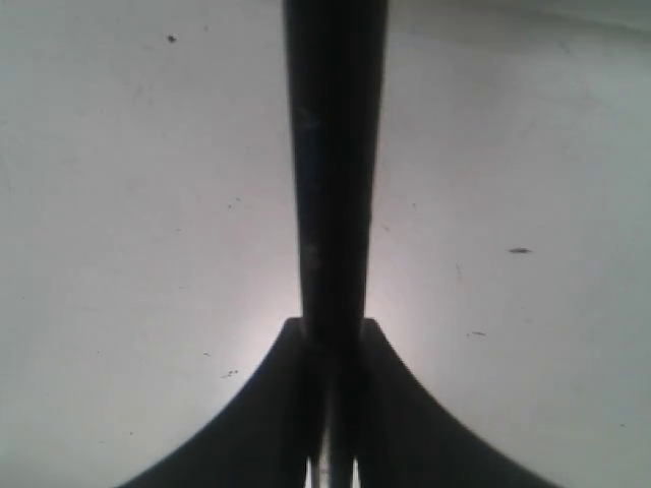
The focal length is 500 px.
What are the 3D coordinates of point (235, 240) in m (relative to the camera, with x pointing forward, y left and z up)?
(0.158, 0.028, -0.006)

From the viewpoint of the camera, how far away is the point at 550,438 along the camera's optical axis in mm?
188

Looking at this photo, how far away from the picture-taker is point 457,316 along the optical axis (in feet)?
0.508

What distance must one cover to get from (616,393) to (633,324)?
36mm

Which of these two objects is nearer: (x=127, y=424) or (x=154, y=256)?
(x=154, y=256)

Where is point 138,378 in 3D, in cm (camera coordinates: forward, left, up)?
(25.7, 9.4, -8.0)

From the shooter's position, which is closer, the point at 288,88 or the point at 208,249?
the point at 288,88

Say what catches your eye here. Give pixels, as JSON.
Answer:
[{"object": "brush", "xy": [335, 164]}]

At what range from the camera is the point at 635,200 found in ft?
0.364

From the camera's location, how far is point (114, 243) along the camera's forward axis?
0.582 feet

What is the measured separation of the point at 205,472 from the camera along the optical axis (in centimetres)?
6.1

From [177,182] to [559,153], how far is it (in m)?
0.101

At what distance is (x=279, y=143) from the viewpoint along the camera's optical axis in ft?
0.415

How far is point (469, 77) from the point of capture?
0.334 feet

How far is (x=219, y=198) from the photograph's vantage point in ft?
0.482

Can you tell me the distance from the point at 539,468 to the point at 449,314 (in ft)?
0.329

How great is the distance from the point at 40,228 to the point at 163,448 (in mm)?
205

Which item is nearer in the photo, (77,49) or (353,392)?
(353,392)
